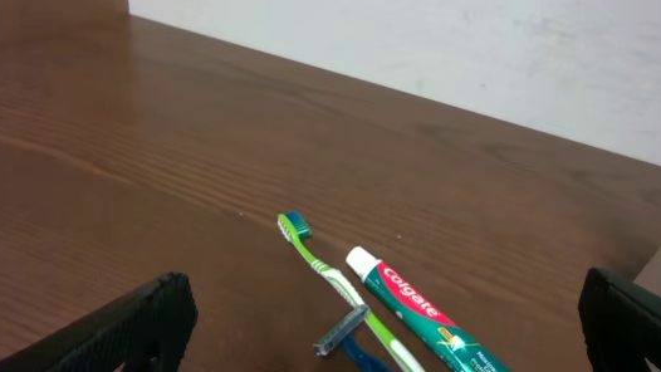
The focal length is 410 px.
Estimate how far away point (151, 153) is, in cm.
38.6
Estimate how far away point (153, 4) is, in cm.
65.5
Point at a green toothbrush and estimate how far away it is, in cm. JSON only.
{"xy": [294, 228], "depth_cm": 32.7}
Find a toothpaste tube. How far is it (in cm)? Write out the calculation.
Position in the image: (417, 313)
Endpoints: (413, 330), (433, 306)
Apparent size = √((433 - 413)² + (330 - 306)²) = 31 px
Physical size ≈ 2.1 cm
Depth = focal length × physical size / apparent size = 410 × 2.1 / 31 = 27.8 cm
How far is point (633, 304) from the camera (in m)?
0.076
